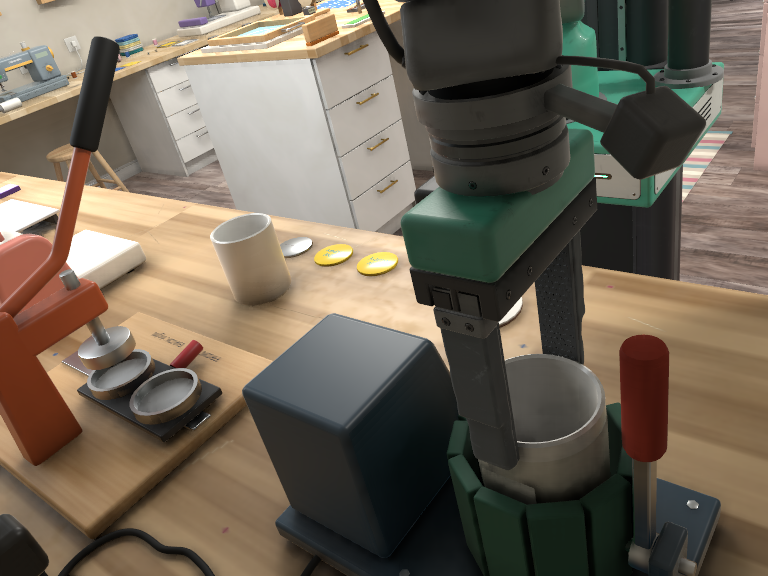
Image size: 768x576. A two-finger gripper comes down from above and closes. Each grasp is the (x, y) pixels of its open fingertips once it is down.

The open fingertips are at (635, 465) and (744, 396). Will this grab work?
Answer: No

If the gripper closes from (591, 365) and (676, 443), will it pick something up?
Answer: Yes

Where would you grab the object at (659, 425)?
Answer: [[597, 392], [693, 398]]

